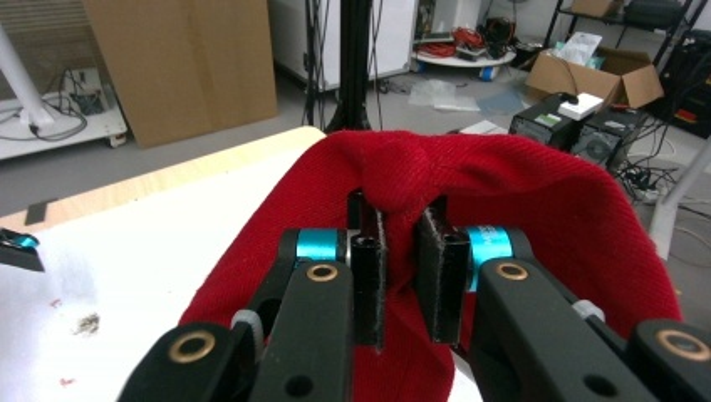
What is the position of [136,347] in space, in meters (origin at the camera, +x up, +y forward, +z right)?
(-0.137, 0.335, -0.202)

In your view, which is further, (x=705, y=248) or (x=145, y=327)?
(x=705, y=248)

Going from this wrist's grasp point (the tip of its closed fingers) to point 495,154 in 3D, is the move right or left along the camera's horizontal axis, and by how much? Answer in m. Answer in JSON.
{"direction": "right", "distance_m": 0.032}

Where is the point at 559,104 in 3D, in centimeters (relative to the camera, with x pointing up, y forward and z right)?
(40.0, 151.4, 85.3)

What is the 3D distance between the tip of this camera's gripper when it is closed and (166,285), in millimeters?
359

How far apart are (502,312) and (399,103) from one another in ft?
7.922

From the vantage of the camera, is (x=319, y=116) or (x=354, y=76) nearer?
(x=354, y=76)

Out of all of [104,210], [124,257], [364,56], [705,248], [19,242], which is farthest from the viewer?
[705,248]

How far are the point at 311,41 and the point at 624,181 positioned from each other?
155.4cm

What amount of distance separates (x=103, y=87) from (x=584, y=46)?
2783 mm

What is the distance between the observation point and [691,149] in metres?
2.027

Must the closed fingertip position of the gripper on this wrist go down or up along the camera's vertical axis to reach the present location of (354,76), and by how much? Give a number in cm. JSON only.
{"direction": "up", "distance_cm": 46.5}

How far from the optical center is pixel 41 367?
1.043ft

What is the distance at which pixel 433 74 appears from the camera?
276.7 cm

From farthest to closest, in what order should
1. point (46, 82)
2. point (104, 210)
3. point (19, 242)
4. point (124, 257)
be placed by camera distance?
1. point (46, 82)
2. point (104, 210)
3. point (124, 257)
4. point (19, 242)

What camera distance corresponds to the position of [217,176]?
1.792 ft

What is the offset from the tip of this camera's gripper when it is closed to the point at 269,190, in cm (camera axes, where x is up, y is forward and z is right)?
(2.1, 41.5, -13.3)

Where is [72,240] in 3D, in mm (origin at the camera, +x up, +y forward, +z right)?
(-48, 436, -340)

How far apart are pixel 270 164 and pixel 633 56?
8.482ft

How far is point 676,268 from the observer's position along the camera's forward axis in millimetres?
1351

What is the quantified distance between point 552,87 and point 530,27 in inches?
38.21

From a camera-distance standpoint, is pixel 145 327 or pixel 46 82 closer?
pixel 145 327

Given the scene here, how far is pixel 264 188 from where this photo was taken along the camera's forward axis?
52.9 cm

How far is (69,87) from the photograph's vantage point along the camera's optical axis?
190.0 centimetres

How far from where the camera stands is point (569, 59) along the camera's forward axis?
2250 mm

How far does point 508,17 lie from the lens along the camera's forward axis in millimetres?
3010

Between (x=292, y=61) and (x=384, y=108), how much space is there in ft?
2.140
